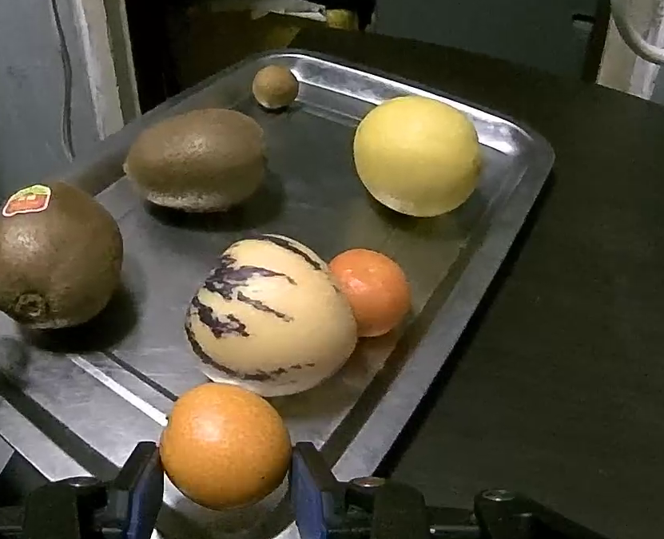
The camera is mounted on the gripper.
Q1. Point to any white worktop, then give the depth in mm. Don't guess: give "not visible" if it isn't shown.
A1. not visible

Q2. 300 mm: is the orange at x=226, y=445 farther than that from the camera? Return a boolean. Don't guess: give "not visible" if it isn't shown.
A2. false

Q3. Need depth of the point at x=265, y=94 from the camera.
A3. Depth: 344 mm.

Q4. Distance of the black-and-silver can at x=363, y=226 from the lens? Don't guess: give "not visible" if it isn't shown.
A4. not visible

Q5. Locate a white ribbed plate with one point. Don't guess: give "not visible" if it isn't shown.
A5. not visible

